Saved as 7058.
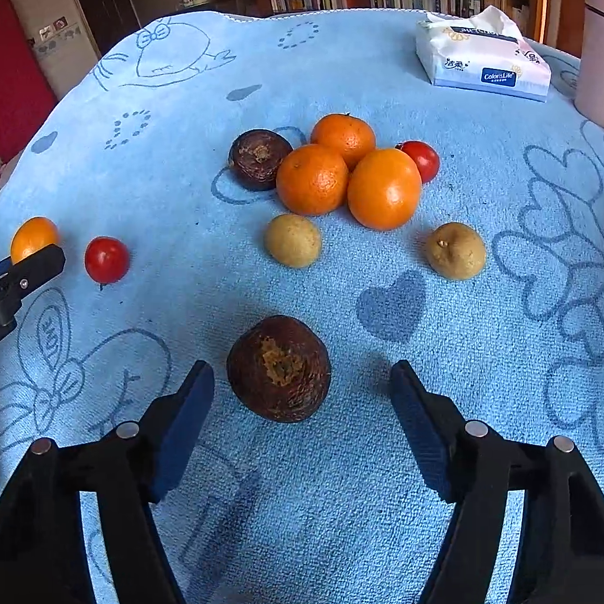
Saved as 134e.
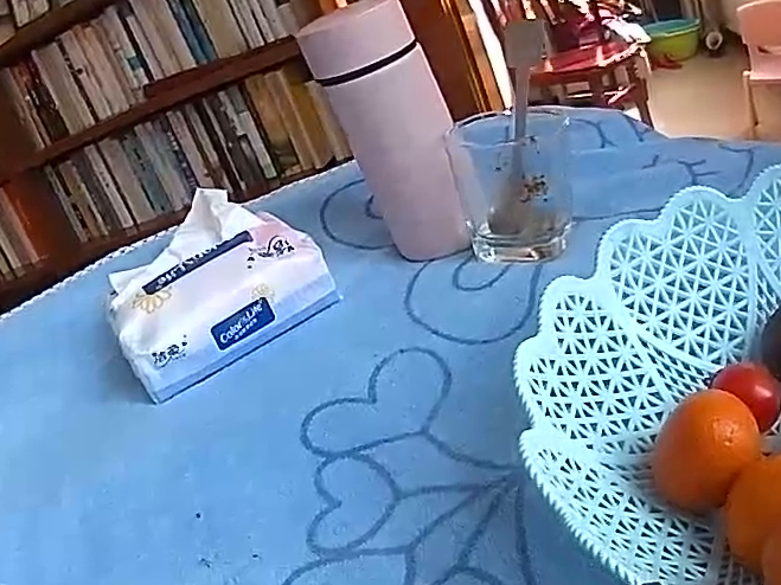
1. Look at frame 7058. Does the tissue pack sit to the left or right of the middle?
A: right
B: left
A: right
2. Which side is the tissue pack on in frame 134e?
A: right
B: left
B: left
